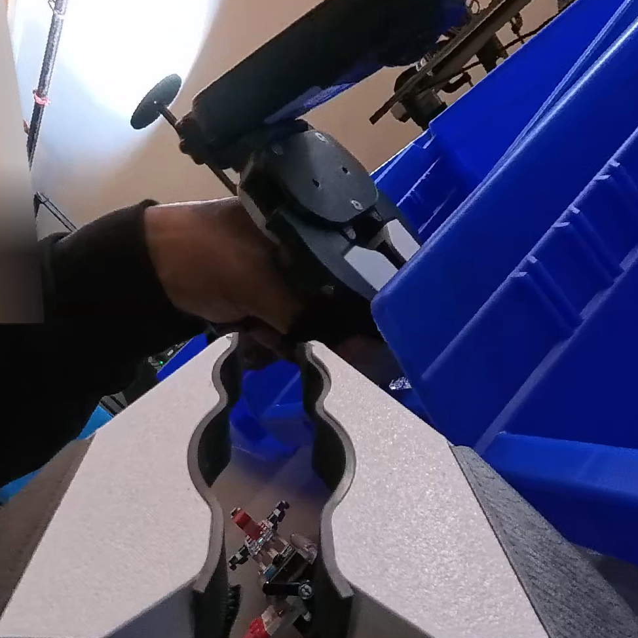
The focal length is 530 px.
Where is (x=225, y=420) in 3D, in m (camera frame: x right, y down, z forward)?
(-0.020, 0.021, 0.103)

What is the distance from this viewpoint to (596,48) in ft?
0.71

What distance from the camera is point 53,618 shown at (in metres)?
0.06

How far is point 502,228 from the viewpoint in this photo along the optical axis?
0.556ft

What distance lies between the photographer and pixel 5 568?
0.210ft

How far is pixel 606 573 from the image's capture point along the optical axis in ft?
0.51

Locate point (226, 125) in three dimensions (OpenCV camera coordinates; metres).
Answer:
(-0.041, -0.079, 0.236)

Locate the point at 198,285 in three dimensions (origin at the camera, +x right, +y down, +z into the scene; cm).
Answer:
(-6.2, -1.4, 26.4)

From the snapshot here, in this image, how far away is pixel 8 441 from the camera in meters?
0.31

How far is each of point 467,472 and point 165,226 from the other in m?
0.22

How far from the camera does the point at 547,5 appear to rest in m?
2.33

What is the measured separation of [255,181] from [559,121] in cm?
11.0

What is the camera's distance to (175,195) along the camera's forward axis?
160.04 inches

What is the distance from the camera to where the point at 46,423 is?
31.0cm
